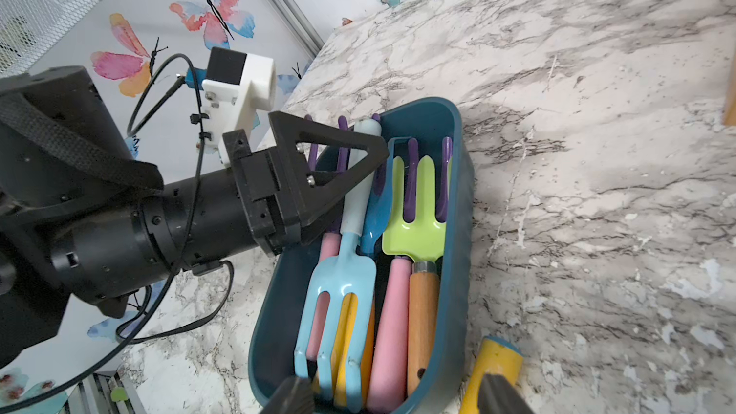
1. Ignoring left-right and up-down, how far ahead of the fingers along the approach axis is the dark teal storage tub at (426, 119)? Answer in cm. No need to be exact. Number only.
24
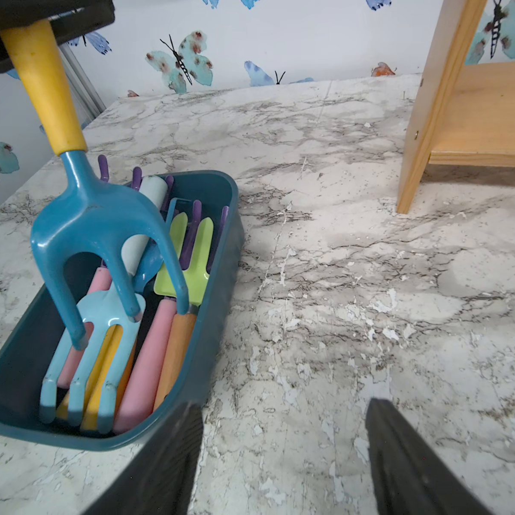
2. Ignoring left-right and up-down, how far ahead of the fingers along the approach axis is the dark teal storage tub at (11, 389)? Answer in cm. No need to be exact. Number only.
9
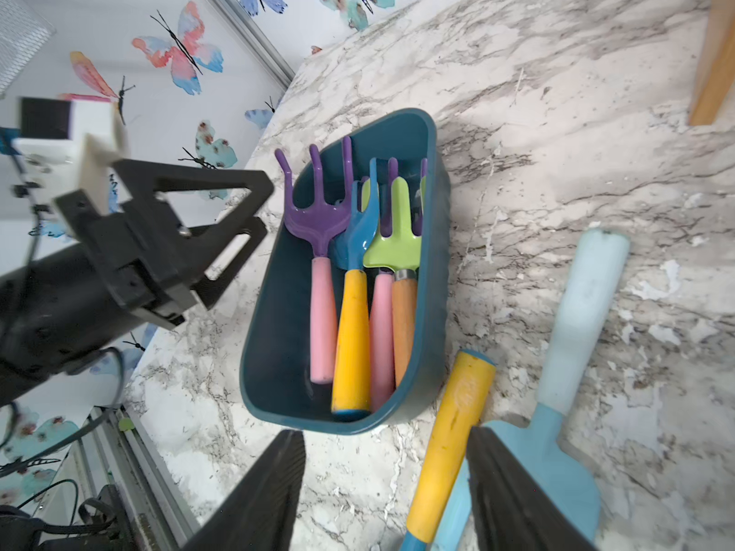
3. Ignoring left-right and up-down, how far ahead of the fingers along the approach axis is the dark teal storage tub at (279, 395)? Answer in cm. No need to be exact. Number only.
12
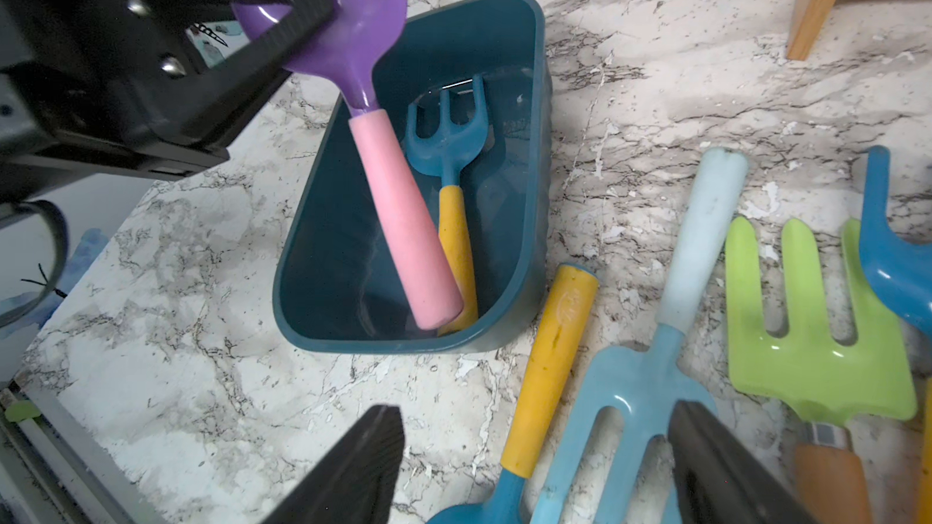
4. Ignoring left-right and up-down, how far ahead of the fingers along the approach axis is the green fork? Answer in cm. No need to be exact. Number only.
6
